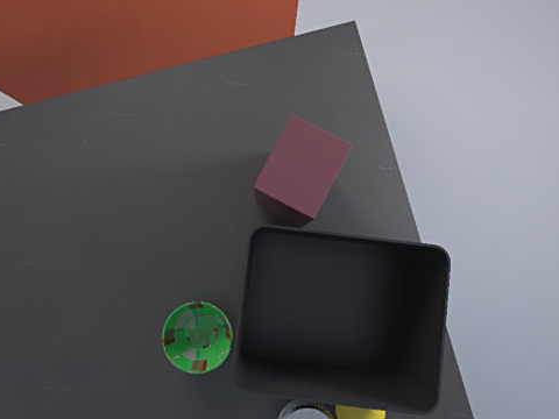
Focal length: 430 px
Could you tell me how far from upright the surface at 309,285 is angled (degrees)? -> 90
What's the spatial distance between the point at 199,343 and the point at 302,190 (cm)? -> 30.4
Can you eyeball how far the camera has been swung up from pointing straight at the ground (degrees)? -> 6
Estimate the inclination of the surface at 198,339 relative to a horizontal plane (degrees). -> 0
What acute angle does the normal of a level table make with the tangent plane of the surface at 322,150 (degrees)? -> 90
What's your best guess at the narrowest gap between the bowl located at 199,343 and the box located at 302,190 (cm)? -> 15.7
